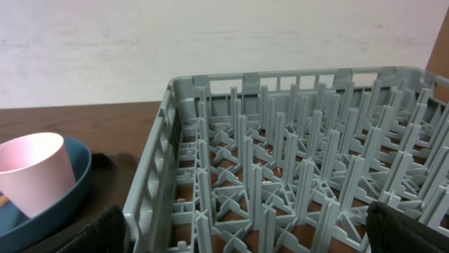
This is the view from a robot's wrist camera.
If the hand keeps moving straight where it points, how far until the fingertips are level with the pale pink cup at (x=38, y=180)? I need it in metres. Looks like 0.140m.
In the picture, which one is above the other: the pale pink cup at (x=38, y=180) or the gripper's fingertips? In the picture, the pale pink cup at (x=38, y=180) is above the gripper's fingertips.
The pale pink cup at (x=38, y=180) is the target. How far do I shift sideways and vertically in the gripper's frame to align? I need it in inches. It's 8.4in to the left and 3.1in down in the gripper's frame.
